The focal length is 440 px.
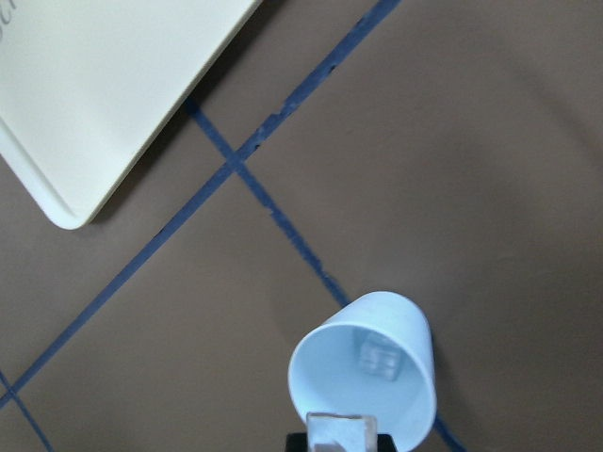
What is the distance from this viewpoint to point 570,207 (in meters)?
0.246

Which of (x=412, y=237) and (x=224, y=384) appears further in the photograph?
(x=224, y=384)

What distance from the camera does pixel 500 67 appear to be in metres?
0.246

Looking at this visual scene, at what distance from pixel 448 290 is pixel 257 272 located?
0.138m

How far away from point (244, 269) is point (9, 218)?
0.864 feet

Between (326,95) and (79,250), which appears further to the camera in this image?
(79,250)

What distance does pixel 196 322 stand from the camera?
363 mm

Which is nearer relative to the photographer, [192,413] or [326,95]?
[326,95]

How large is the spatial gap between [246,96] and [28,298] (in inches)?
12.47

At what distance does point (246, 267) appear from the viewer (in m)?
0.334

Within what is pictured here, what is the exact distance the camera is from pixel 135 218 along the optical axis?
1.203ft

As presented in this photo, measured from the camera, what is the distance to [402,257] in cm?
28.7

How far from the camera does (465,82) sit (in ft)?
0.834

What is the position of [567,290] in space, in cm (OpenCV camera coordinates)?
(15.5, 3.9, 25.4)

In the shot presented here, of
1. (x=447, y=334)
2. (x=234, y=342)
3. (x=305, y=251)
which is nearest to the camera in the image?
(x=447, y=334)

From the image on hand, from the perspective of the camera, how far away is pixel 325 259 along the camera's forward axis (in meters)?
0.308

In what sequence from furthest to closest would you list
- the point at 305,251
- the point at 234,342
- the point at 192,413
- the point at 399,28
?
the point at 192,413 → the point at 234,342 → the point at 305,251 → the point at 399,28

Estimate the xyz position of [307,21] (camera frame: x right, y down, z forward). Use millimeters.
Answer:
(3, -132, 282)

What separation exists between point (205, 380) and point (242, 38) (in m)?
0.274

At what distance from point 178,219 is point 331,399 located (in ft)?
0.602

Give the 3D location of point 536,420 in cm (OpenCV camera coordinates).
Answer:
(14.7, 12.3, 27.3)

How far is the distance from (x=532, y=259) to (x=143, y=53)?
307 mm

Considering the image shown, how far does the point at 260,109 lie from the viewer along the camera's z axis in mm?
306
